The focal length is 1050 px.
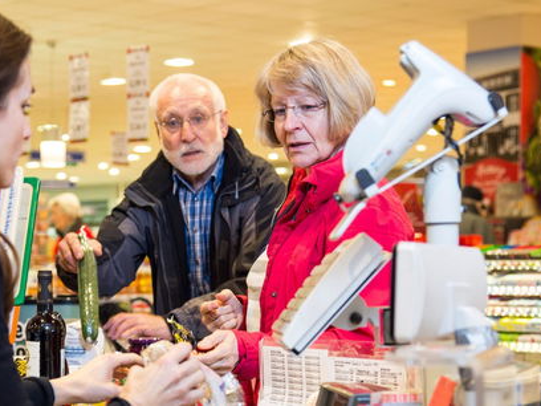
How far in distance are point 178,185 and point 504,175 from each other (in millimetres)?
6414

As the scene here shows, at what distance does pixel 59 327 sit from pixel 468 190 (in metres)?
7.00

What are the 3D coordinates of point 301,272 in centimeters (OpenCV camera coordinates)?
(7, 15, 226)

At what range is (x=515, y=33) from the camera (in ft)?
31.1

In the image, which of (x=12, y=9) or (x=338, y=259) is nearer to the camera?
(x=338, y=259)

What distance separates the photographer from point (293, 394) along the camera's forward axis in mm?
2011

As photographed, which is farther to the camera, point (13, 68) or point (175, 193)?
point (175, 193)

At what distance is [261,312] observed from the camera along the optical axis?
2396mm

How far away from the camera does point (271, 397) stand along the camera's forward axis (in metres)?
2.05

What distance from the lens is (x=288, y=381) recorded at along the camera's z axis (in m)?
2.02

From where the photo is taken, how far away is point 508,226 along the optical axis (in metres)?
9.68

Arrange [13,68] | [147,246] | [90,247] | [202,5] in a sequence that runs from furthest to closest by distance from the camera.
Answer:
1. [202,5]
2. [147,246]
3. [90,247]
4. [13,68]

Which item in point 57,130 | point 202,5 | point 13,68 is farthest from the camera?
point 57,130

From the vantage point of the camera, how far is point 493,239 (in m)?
9.53

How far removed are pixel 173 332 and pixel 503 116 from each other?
112cm

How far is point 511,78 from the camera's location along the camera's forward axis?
9.52m

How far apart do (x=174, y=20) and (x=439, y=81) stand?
27.3ft

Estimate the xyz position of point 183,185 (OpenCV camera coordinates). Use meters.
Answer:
(-0.30, -0.06, 3.59)

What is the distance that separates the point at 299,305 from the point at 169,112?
2068 mm

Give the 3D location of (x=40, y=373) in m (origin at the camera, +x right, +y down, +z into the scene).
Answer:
(-0.55, 0.41, 2.49)

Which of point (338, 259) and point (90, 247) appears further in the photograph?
point (90, 247)

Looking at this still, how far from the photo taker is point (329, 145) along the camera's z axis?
7.81ft

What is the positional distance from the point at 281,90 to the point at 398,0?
6.81 meters
